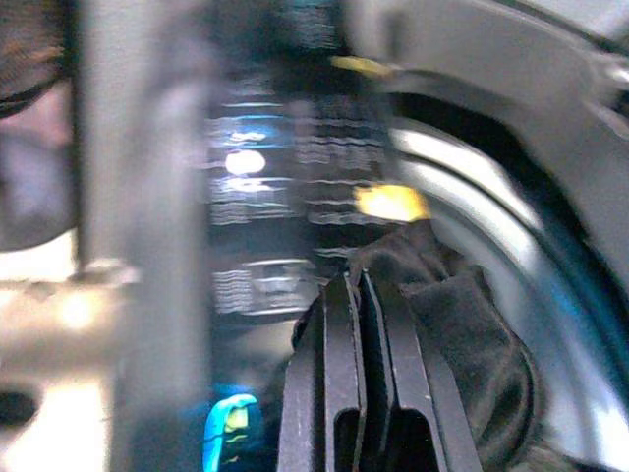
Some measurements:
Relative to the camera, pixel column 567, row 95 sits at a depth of 36.3 cm.
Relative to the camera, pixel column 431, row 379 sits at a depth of 7.4 cm.
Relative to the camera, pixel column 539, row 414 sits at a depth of 11.1 cm.
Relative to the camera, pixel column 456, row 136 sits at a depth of 40.5 cm.
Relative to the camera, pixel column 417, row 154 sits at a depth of 39.0 cm.
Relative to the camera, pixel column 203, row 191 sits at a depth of 13.5 cm.
